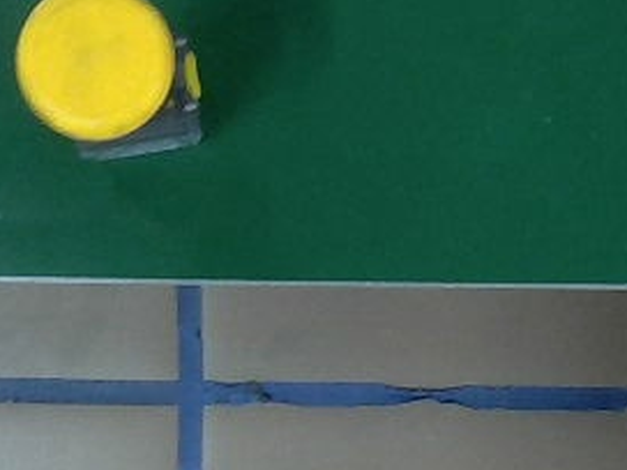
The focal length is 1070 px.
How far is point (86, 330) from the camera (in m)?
0.41
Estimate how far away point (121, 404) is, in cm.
41.8
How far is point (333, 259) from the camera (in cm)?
34.1
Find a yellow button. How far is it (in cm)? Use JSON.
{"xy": [95, 54], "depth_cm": 27.2}
